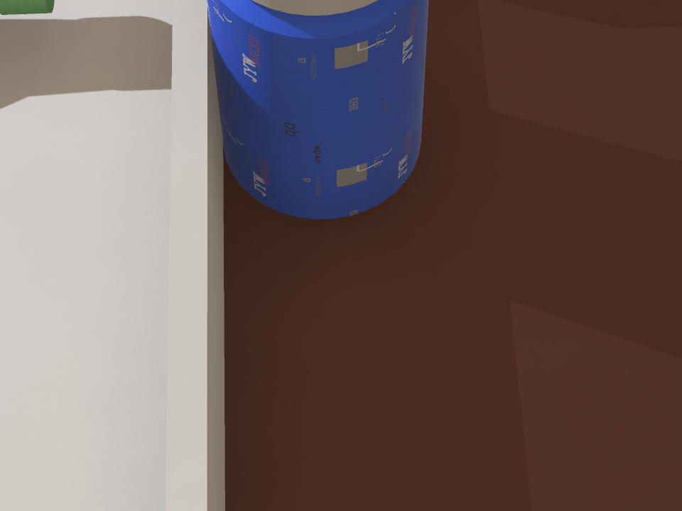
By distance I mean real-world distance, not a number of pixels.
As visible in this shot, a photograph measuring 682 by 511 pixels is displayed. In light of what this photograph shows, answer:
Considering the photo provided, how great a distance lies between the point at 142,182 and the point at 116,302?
0.048 metres

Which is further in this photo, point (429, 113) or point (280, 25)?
point (429, 113)

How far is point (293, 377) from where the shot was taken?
55.6 centimetres

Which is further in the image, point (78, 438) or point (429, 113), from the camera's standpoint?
point (429, 113)

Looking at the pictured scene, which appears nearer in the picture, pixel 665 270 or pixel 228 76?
pixel 228 76

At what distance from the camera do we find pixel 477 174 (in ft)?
1.957

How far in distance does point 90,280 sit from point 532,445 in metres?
0.155

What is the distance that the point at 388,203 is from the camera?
1.937ft

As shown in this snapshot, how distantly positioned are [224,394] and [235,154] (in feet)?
0.267

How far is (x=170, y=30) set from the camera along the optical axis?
627 mm

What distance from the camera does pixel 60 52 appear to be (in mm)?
622

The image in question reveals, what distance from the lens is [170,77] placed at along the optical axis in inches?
24.25

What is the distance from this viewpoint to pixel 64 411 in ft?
1.792

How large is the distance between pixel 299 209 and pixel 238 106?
4.8 cm

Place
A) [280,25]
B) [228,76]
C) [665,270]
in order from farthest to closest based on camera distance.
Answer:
[665,270]
[228,76]
[280,25]

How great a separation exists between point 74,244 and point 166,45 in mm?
89

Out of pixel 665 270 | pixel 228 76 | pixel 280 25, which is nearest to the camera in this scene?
pixel 280 25

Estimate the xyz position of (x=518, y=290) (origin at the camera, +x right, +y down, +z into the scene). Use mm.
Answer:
(59, 12, 572)

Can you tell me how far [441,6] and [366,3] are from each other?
0.478 feet

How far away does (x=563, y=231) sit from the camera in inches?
23.00

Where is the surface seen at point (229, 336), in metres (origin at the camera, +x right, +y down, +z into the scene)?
(-0.037, 0.027, 0.564)

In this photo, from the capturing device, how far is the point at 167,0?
635 millimetres

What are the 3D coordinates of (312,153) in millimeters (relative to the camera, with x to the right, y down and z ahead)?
(-9, -32, 547)
